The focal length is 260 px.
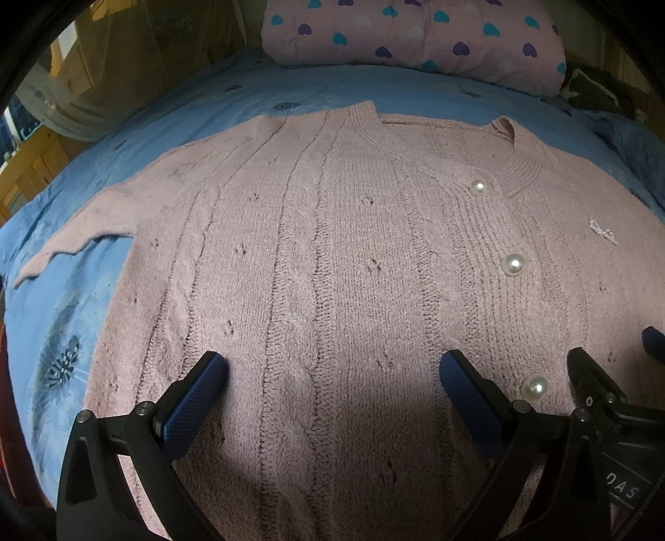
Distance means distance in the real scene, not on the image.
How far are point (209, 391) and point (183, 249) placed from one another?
98mm

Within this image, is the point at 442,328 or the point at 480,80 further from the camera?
the point at 480,80

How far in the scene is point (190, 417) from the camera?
6.7cm

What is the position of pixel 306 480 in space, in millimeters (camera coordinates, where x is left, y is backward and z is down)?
(10, -74, 74)

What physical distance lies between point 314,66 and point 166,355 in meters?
0.632

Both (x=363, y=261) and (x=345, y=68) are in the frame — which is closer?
(x=363, y=261)

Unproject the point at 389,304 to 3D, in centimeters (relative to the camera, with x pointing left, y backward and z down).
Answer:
(-2.5, -11.4, 1.1)

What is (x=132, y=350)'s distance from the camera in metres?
0.106

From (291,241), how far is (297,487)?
11.9cm

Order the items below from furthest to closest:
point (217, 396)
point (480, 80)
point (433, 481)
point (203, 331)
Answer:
point (480, 80) > point (203, 331) > point (217, 396) > point (433, 481)

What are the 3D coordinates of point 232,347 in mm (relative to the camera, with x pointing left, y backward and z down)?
(45, -106, 31)

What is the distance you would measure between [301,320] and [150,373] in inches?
3.32

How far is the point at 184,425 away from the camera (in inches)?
2.45

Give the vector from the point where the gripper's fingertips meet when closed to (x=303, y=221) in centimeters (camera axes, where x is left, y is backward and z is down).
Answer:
(1.7, -1.6, -6.8)

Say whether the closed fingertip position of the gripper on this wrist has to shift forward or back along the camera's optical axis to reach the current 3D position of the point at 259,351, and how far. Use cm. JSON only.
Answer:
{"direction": "back", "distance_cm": 2.7}

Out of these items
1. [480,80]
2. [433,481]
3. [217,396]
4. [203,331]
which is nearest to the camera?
[433,481]

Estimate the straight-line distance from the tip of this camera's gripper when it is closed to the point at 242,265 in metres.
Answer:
0.065

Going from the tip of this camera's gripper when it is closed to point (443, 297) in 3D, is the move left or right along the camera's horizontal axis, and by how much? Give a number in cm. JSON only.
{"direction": "right", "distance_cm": 5.2}

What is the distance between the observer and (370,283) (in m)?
0.120

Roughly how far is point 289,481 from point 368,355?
0.199 ft

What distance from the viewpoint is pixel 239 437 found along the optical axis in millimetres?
83

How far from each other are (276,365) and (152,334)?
2.98 inches

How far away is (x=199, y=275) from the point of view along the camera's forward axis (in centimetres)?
13.3

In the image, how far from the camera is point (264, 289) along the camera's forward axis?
0.124 metres

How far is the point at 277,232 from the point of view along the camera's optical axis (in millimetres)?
144

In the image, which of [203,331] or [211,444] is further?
[203,331]

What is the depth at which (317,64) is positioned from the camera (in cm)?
44.5
